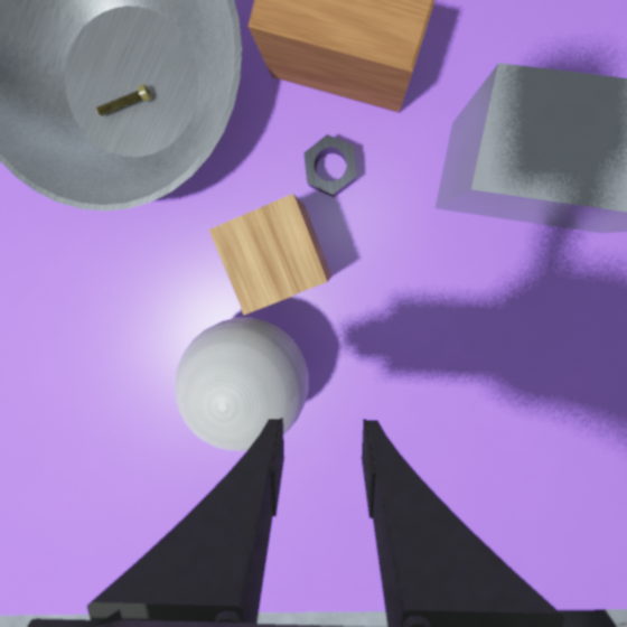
What's the left-right separation from the fingertips to the block seen at (271, 253) (cm)?
left by 2.4

What's the left-right separation from the fingertips to the bolt (cm)?
left by 10.6

What's the left-right separation from the fingertips to the ball (cm)?
left by 3.6

What's the left-right separation from the fingertips to the bowl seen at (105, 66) (cm)?
left by 11.9

What's the left-right separation from the fingertips to the block seen at (343, 45) (cm)?
right by 0.7

What's the left-right separation from the fingertips to point (121, 183) (cm)?
left by 10.8

What's the sideways correction so the jaws line up with the block seen at (541, 150) (cm)?
right by 7.8

